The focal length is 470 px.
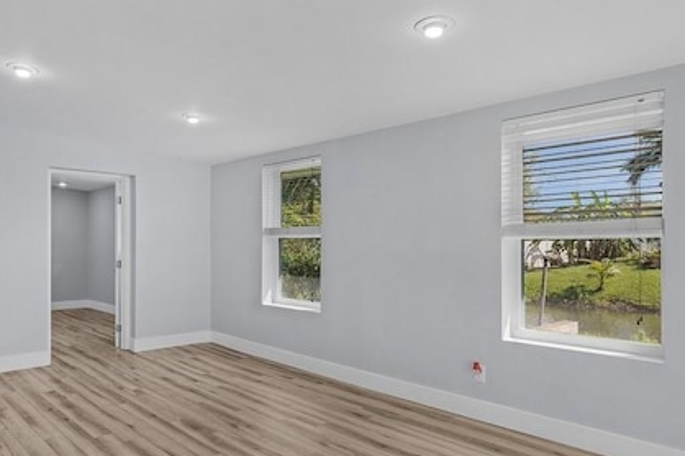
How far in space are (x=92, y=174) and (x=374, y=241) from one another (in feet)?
11.0

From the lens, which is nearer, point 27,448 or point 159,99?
point 27,448

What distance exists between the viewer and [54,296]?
835 centimetres

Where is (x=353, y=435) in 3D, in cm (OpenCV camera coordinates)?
(6, 143, 322)

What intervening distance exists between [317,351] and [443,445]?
1901 millimetres

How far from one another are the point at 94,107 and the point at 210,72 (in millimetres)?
1359

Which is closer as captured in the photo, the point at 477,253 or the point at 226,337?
the point at 477,253

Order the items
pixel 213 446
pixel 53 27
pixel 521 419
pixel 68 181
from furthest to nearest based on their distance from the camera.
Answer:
pixel 68 181 → pixel 521 419 → pixel 213 446 → pixel 53 27

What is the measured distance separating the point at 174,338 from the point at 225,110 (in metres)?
3.22

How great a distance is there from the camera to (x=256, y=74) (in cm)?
308

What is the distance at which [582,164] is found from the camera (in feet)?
11.4

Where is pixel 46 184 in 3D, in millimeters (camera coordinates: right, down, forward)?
(-3111, -458, 4558)

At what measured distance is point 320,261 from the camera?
4.93 metres

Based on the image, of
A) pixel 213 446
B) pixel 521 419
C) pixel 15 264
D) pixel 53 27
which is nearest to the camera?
pixel 53 27

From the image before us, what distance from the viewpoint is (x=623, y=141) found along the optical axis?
3.34 meters

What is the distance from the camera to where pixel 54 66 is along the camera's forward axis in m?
2.80

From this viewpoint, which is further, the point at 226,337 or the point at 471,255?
the point at 226,337

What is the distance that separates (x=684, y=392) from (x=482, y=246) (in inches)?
55.9

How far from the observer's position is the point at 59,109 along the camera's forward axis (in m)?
3.71

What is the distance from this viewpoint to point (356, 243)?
452cm

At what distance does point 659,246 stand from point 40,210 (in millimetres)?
5227

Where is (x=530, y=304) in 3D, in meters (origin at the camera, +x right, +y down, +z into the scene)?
(1.35, 0.57, 3.69)

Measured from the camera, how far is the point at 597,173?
3.40 meters
